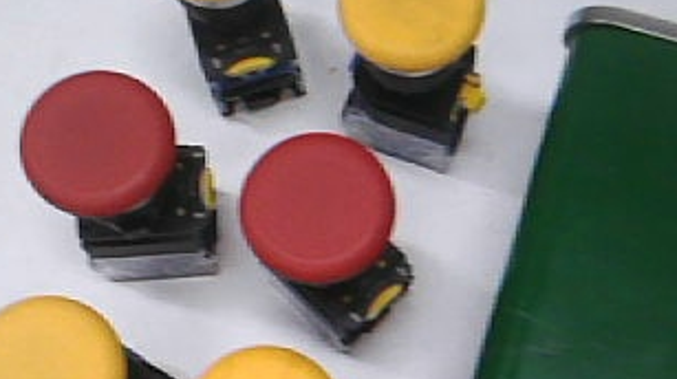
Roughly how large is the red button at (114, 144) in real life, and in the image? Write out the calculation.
Physical span: about 3.8 cm
Endpoints: (20, 144), (175, 144)
Apparent span = 175 - 20 = 155 px
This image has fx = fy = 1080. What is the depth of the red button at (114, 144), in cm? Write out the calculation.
Depth = focal length * physical span / apparent span = 1080 * 3.8 / 155 = 26.5 cm
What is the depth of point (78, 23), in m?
0.36
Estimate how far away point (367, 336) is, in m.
0.33
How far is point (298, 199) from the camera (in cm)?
26.3
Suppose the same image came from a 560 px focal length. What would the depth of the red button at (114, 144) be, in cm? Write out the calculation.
Depth = focal length * physical span / apparent span = 560 * 3.8 / 155 = 13.7 cm
